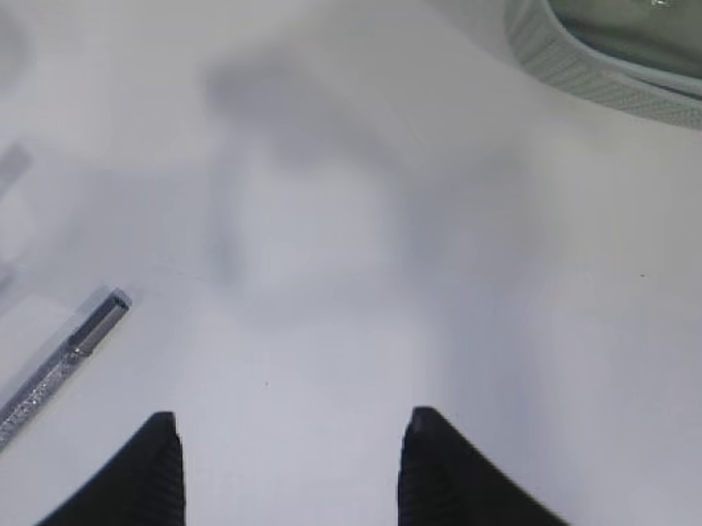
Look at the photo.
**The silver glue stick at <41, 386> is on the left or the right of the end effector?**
Left

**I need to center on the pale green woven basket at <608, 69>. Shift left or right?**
Right

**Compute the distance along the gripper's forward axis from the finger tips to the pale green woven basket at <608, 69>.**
Approx. 14.0 centimetres

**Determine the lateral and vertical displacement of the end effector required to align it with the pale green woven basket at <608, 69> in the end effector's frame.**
Right 11.6 centimetres, up 4.9 centimetres

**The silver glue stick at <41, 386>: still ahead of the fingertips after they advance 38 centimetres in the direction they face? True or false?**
False

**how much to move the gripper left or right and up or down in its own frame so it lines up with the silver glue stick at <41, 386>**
Left 12.3 centimetres, down 10.9 centimetres

